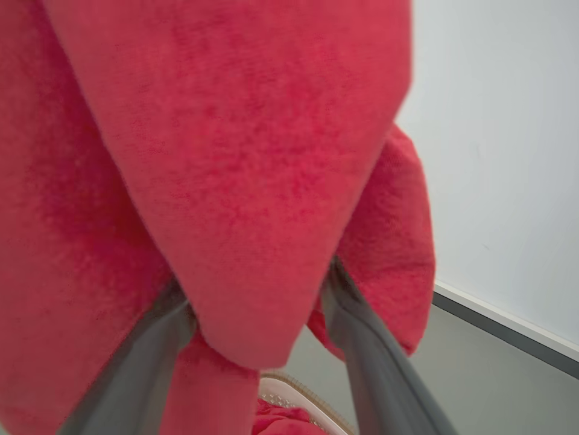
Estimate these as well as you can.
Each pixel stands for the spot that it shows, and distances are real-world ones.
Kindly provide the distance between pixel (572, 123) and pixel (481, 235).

9.3 in.

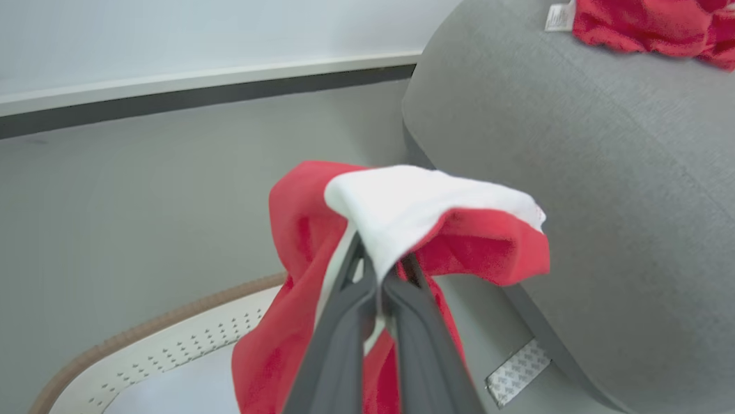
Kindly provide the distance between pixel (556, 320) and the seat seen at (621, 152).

8.4 in.

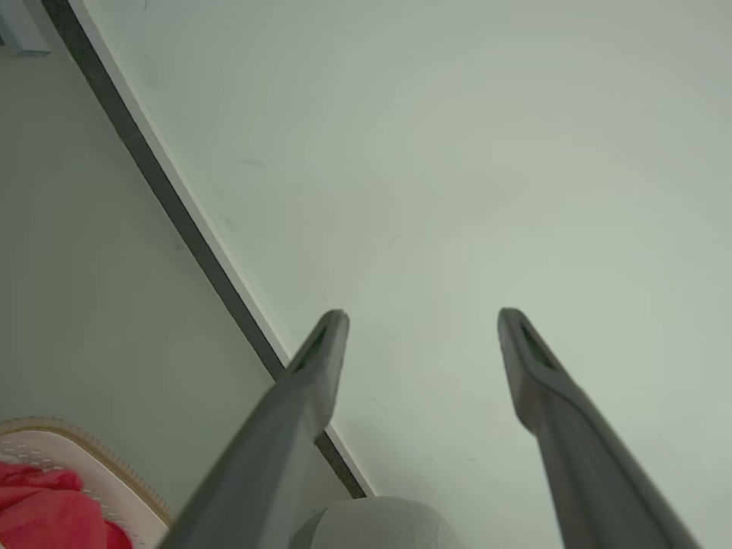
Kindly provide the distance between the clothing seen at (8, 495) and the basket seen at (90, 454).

2.4 in.

